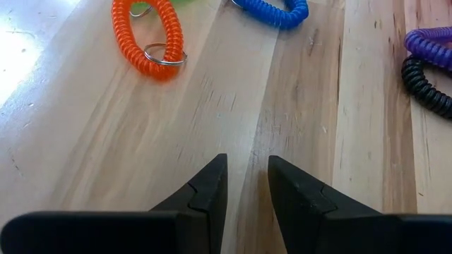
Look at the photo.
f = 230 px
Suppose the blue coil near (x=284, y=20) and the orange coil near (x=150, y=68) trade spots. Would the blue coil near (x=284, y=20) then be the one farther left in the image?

yes

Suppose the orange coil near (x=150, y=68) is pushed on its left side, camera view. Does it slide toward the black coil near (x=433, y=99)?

yes

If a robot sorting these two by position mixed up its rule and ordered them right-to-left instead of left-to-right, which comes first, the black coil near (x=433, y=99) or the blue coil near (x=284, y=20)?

the black coil

